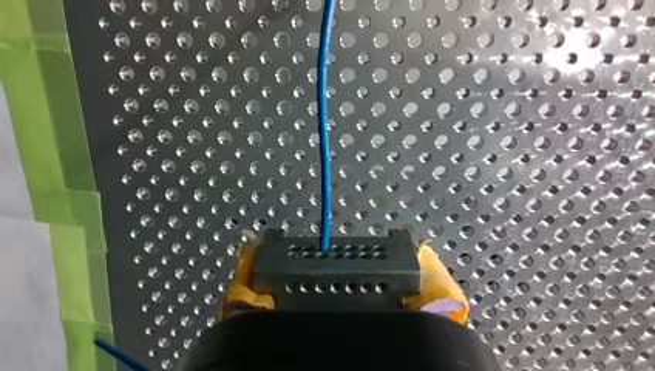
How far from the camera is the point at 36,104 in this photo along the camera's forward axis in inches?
12.06

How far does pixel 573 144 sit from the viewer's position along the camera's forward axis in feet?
0.956

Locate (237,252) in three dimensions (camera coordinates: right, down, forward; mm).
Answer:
(-65, 38, 329)

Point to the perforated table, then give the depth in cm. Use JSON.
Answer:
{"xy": [501, 155], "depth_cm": 29.3}

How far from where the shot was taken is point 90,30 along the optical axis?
0.288 metres

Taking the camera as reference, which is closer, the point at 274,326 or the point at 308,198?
the point at 274,326

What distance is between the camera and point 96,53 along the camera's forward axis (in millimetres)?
293

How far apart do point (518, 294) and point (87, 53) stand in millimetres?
324

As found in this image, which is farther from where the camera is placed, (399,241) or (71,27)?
(71,27)

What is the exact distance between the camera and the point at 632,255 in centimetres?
30.7

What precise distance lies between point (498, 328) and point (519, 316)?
17 millimetres

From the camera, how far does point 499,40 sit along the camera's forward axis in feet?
0.891

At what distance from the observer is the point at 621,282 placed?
0.313 meters

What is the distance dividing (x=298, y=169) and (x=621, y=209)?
8.19 inches

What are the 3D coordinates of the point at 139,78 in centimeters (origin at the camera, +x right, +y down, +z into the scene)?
(-12.0, -7.6, 29.5)

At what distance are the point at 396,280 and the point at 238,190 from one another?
21.6 cm

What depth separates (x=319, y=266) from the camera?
11.6 cm

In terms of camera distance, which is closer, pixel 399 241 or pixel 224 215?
pixel 399 241
